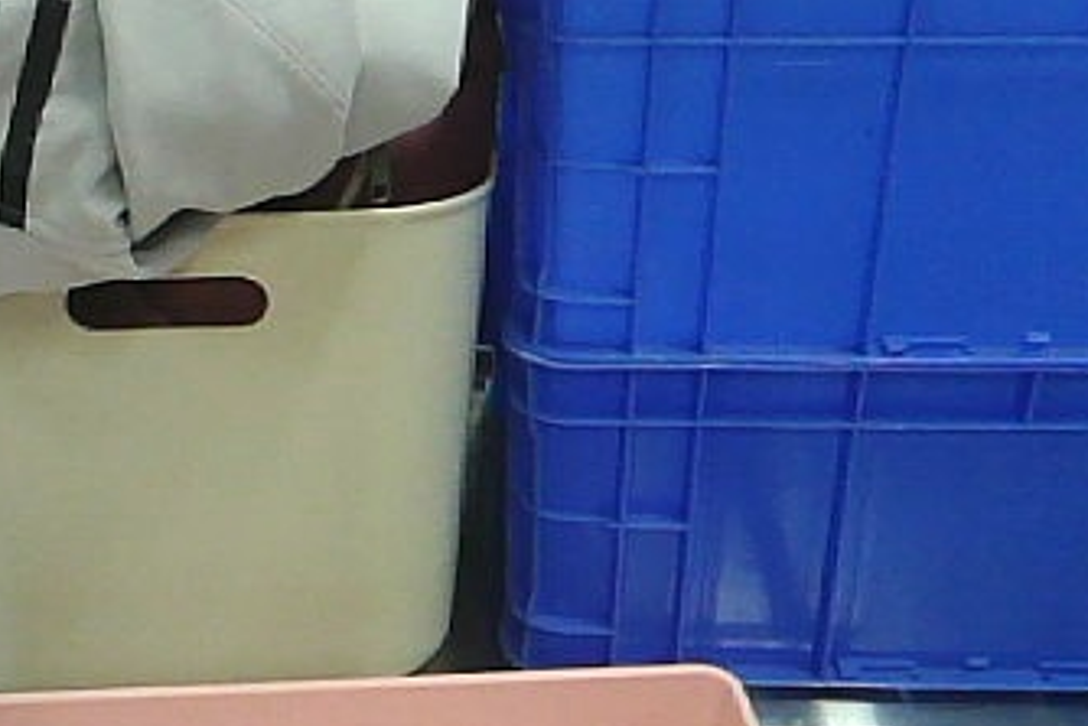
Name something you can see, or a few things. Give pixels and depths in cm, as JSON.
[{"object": "cream plastic basket", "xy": [285, 499], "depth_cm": 66.3}, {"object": "dark red garment", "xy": [454, 157], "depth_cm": 64.1}]
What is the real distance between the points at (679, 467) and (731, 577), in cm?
6.0
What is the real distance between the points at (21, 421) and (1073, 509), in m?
0.442
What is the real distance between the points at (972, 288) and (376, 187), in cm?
24.1
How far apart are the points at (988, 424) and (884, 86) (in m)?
0.153
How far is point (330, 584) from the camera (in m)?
0.681
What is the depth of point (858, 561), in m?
0.693
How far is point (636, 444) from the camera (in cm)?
66.5
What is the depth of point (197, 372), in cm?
63.2
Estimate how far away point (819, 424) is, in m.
0.661
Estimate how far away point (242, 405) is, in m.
0.640
